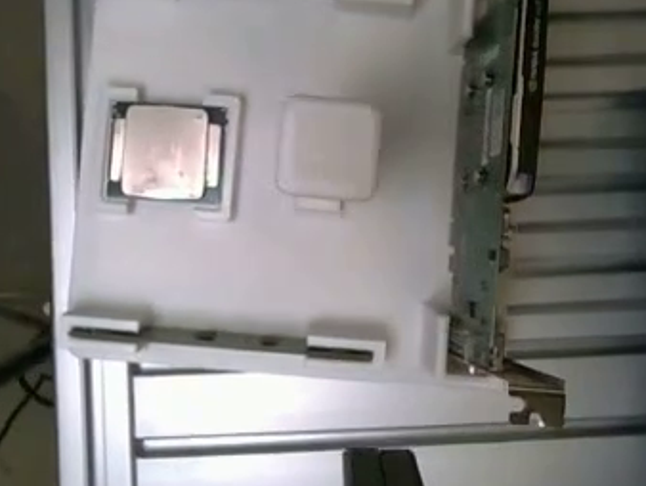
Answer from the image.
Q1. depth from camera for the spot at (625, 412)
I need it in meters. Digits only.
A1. 0.37

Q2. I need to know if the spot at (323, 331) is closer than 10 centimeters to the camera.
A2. No

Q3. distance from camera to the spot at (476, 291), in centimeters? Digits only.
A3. 30

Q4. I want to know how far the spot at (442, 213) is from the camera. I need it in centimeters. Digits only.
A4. 35

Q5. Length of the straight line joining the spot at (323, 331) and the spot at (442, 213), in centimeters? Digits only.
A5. 8

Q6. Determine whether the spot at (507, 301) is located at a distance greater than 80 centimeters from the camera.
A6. No

